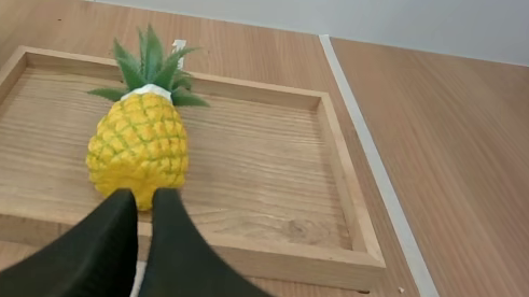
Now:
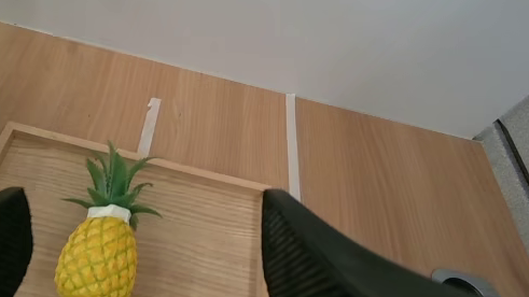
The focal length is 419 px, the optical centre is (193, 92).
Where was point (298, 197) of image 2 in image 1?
[361, 116]
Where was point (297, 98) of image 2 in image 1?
[332, 38]
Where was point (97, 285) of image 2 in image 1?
[143, 146]
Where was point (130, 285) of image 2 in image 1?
[184, 162]
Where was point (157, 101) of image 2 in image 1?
[182, 42]
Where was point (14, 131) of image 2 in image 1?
[27, 54]
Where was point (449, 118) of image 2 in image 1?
[501, 41]
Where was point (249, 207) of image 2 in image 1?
[307, 118]
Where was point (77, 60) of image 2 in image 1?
[90, 14]
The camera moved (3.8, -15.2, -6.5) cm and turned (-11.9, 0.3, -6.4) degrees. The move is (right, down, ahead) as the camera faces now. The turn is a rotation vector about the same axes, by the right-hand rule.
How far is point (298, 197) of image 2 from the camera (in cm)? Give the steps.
In image 1: (361, 116)
Lens distortion: small
Without the rotation = (361, 116) rotated by (11.9, -0.3, 6.4) degrees = (360, 47)
Parallax in y = 47 − 197 = -150 px
Pixels from centre = 47 − 92 = -45 px
Depth = (focal length × move down − pixels from centre × move ahead) / parallax = (419 × (-15.2) − (-45) × (-6.5)) / (-150) = (-6368.8 − 292.5) / (-150) = -6661.3 / (-150) = 44.4 cm
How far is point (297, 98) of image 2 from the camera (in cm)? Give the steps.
In image 1: (332, 38)
Lens distortion: small
Without the rotation = (332, 38) rotated by (11.9, -0.3, 6.4) degrees = (346, -37)
Parallax in y = -37 − 98 = -135 px
Pixels from centre = -37 − 92 = -129 px
Depth = (focal length × move down − pixels from centre × move ahead) / parallax = (419 × (-15.2) − (-129) × (-6.5)) / (-135) = (-6368.8 − 838.5) / (-135) = -7207.3 / (-135) = 53.4 cm
